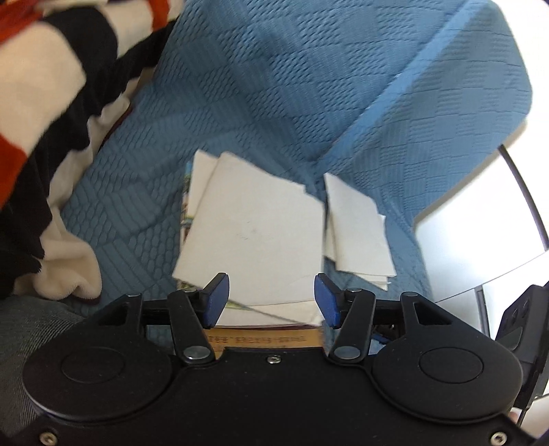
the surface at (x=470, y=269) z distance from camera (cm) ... 57.7
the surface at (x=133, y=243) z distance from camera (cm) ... 25.4
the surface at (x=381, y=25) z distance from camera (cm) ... 31.3
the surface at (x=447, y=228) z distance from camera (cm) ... 68.1
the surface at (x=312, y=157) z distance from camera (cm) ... 50.4
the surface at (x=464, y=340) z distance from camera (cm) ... 5.5
